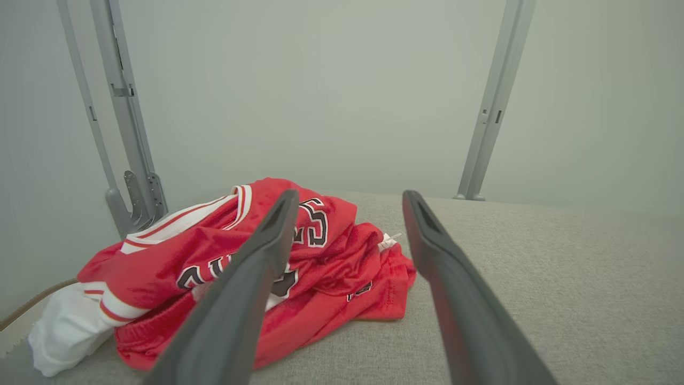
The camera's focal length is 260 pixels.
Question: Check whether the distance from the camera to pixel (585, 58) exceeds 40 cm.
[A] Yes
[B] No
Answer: [A]

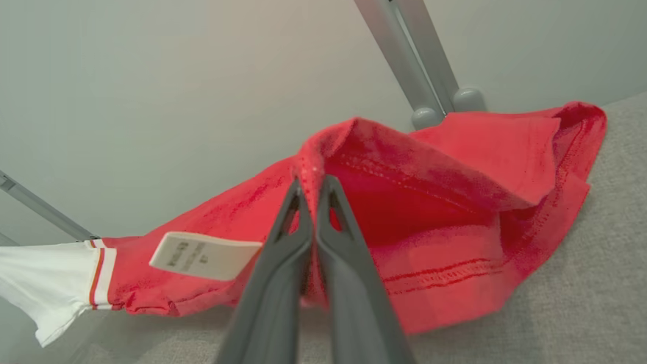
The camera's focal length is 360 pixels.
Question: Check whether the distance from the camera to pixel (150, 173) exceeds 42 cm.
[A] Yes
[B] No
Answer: [A]

